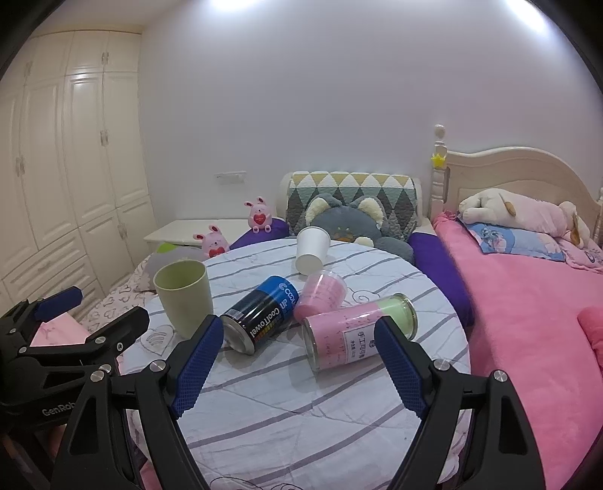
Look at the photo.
[request] Give a pixel on a grey plush cushion, and its distance along the optical axis in centimetres.
[reply] (350, 221), 98.0 centimeters
[request] depth of the round striped table at (301, 407)
[reply] Roughly 21.1 centimeters from the viewpoint.
[request] I want to know how far the surface at (231, 87) is from the surface at (184, 197).
[reply] ~93.6 centimeters
[request] I want to know how far the surface at (308, 296) is from the camera.
[reply] Around 30.8 centimeters.
[request] Which has the larger depth value, the surface at (374, 89) or the green cup?
[reply] I'd go with the surface at (374, 89).
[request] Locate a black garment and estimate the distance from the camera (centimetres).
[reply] This image doesn't seem to have a black garment in it.
[request] Farther one, the blue-black can or the surface at (452, 300)?
[reply] Probably the surface at (452, 300).
